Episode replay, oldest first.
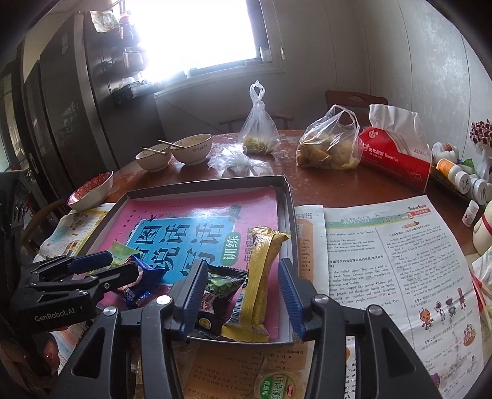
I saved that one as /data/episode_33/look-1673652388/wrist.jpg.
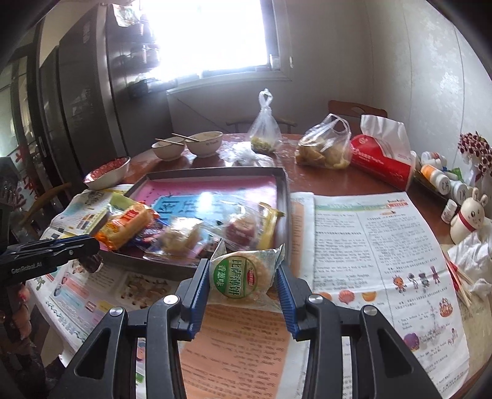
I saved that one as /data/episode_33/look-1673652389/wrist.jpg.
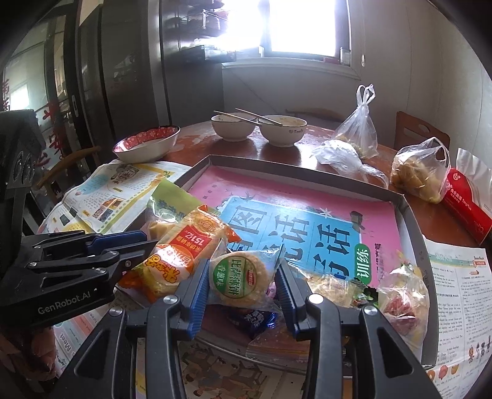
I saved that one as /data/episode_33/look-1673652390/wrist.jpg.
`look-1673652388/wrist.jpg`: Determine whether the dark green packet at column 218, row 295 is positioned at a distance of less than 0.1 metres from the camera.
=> Nope.
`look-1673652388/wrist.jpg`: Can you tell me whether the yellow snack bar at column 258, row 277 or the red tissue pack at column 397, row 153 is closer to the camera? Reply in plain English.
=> The yellow snack bar is the nearer one.
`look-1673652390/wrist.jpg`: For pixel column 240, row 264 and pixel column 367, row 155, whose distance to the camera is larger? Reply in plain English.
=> The more distant is pixel column 367, row 155.
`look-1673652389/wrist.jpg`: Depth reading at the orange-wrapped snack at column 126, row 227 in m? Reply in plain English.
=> That's 0.219 metres.
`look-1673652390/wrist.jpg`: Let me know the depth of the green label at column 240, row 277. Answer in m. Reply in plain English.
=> Roughly 0.104 metres from the viewpoint.
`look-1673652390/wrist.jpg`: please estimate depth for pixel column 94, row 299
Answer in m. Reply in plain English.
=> Close to 0.066 metres.
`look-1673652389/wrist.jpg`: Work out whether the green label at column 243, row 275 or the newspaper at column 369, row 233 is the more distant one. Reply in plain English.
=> The newspaper, it's more distant.
